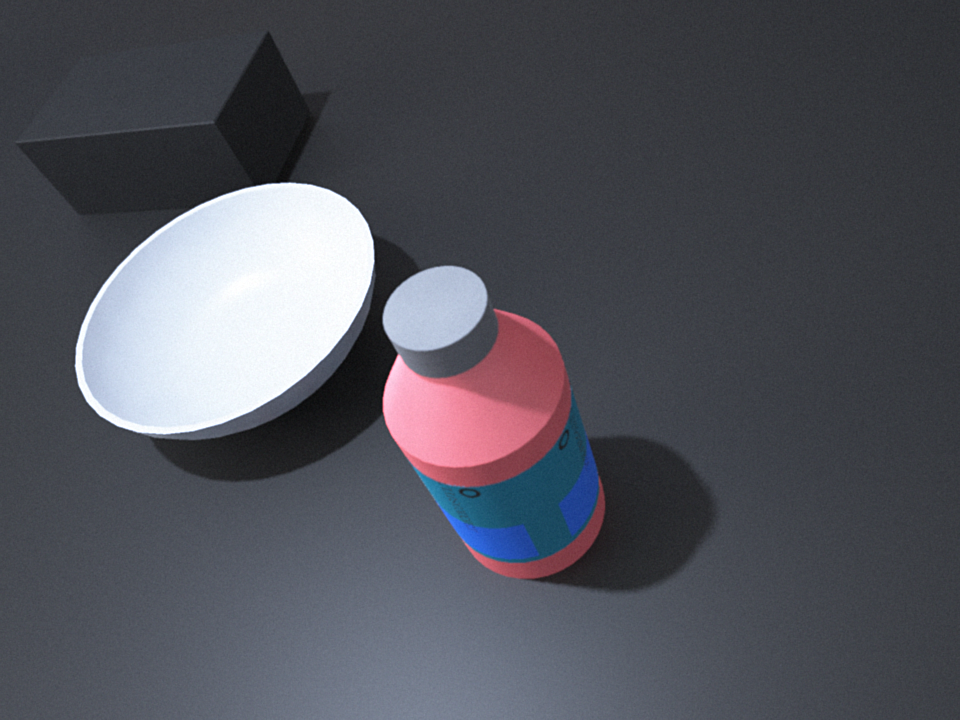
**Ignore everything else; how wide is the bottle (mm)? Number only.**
55

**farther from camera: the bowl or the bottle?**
bowl

